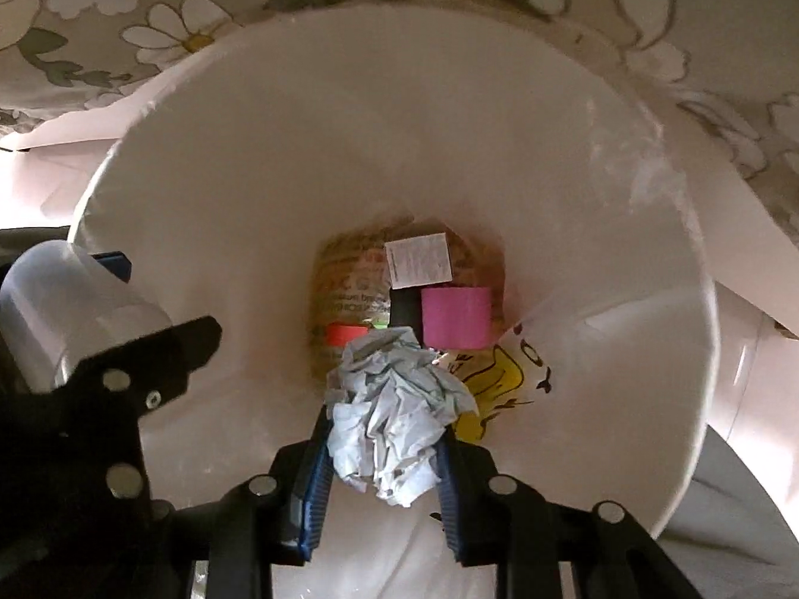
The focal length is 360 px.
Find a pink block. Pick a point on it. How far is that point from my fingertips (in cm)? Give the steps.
Where the fingertips would meet: pixel (390, 428), depth ≈ 12.9 cm
Pink block: pixel (456, 315), depth ≈ 31.1 cm
Ahead = object depth - fingertip depth = 31.1 - 12.9 = 18.2 cm
Right of the fingertips ≈ 5.9 cm
Down from the fingertips ≈ -4.7 cm
Total distance = sqrt(ahead^2 + right^2 + down^2) = sqrt(18.2^2 + 5.9^2 + (-4.7)^2) = 19.7 cm
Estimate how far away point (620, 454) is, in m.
0.111
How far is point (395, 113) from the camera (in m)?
0.133
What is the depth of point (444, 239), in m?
0.299
